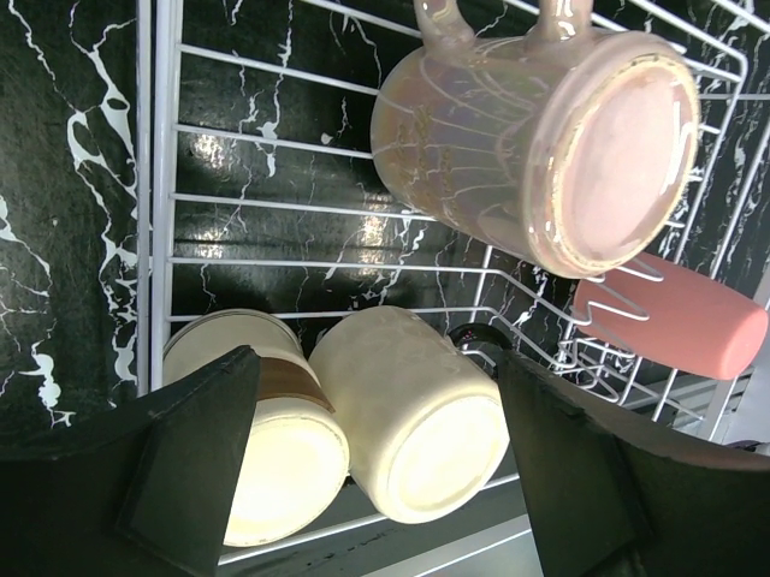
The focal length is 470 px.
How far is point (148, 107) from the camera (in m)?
0.203
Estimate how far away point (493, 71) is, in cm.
16.5
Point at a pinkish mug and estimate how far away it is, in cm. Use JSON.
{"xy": [546, 143], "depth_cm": 14.3}
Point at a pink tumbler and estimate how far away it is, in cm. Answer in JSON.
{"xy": [704, 329], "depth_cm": 29.4}
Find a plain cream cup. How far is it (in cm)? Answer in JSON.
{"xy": [421, 417], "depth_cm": 20.0}
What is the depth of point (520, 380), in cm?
12.5
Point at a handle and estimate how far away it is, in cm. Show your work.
Position in the image: (448, 35)
Edge pixels: (419, 27), (469, 27)
Apparent size = 469 - 419 = 50 px
Physical size ≈ 2.2 cm
Depth = focal length × physical size / apparent size = 470 × 2.2 / 50 = 20.7 cm
